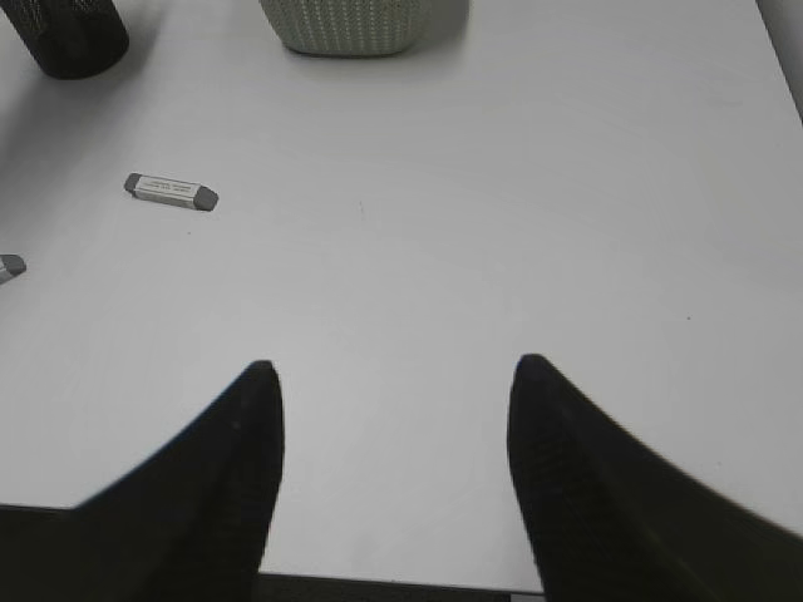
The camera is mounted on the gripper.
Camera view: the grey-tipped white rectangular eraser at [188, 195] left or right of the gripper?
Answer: left
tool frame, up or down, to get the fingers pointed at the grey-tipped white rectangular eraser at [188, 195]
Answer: down
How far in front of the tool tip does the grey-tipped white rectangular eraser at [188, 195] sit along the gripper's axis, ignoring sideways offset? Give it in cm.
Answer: 32.7
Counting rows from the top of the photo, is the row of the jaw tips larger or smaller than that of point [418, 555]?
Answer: smaller
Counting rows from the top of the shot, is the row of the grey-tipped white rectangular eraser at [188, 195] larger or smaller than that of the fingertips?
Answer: smaller
